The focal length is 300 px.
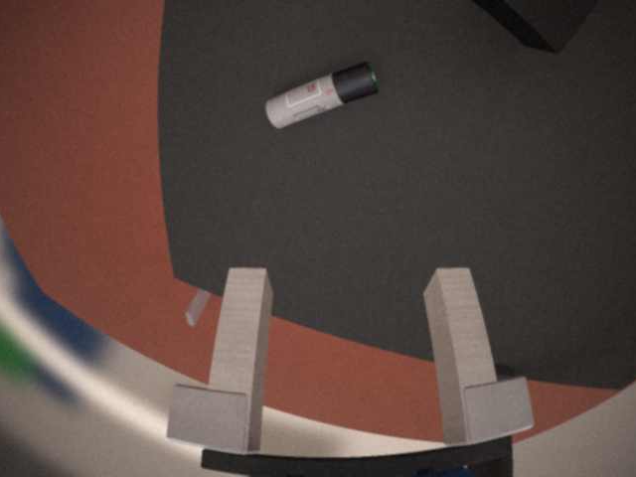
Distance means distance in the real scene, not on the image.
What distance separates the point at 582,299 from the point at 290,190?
1.110 ft

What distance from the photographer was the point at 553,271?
0.228 m

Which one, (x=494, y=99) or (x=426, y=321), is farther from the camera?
(x=426, y=321)

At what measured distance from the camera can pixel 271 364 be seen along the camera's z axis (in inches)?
105.81

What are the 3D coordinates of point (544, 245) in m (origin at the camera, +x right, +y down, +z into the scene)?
(0.201, 0.007, 0.214)

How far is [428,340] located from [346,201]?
8.41 inches

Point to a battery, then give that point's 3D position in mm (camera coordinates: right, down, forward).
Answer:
[322,94], at (2, -85, 164)

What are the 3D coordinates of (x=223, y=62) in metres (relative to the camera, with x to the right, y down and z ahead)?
(-0.067, -0.124, 0.179)

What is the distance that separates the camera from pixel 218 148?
0.226 metres

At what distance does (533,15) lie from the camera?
0.284 ft

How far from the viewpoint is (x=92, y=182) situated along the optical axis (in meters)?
1.650

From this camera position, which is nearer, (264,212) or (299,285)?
(264,212)

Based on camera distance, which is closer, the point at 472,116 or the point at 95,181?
the point at 472,116

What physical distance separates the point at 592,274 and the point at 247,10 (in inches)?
15.20

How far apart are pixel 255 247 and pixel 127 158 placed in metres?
1.638

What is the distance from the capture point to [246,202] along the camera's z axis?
10.07 inches

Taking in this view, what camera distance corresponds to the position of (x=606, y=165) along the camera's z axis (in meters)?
0.152

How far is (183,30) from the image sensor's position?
0.165 m
